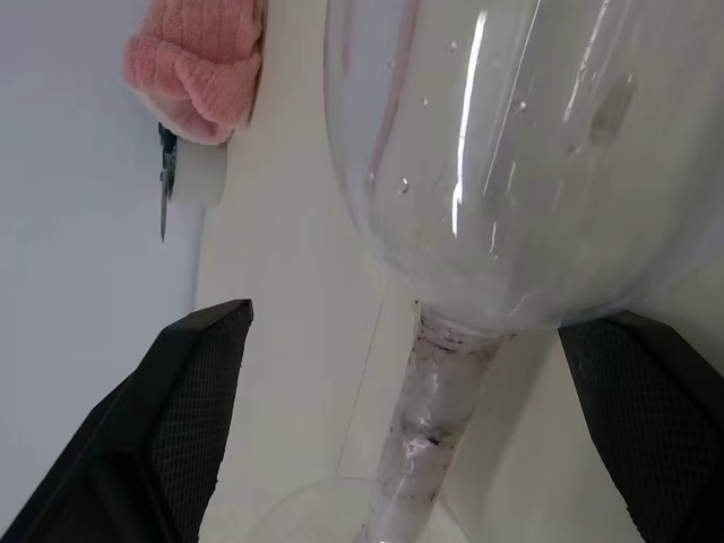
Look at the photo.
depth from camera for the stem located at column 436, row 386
9.8cm.
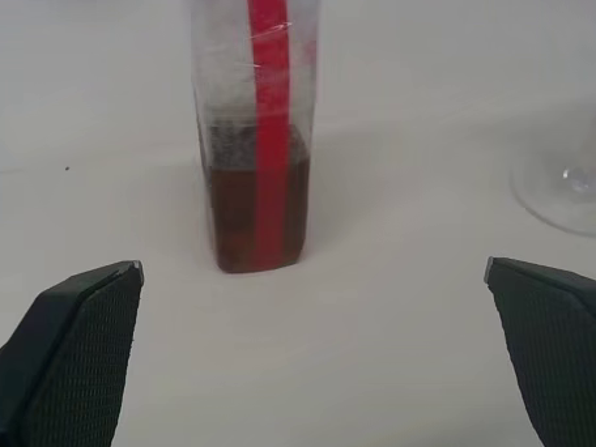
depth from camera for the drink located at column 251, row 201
21.5cm.
